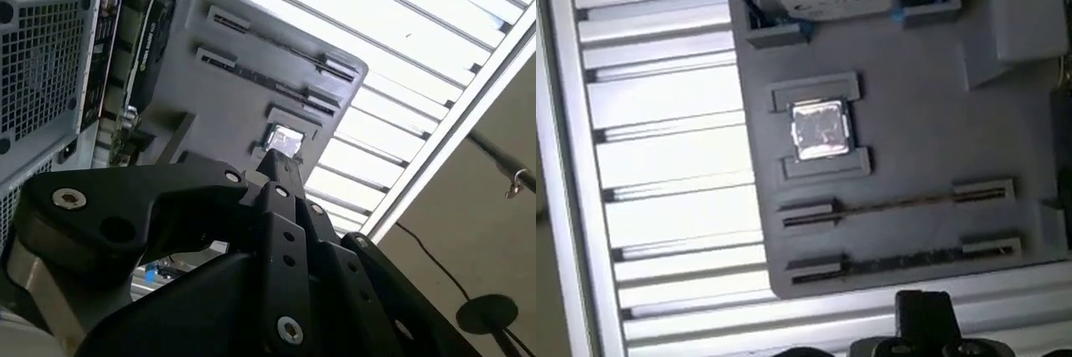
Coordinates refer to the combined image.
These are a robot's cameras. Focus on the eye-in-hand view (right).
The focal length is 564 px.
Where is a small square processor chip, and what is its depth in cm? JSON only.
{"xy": [822, 130], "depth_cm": 34.6}
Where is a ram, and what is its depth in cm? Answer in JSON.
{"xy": [897, 263], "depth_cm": 36.0}
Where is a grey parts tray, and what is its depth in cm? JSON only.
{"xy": [911, 112], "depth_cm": 35.7}
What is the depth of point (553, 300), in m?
1.193
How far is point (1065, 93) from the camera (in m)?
0.300
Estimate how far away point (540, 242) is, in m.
1.187
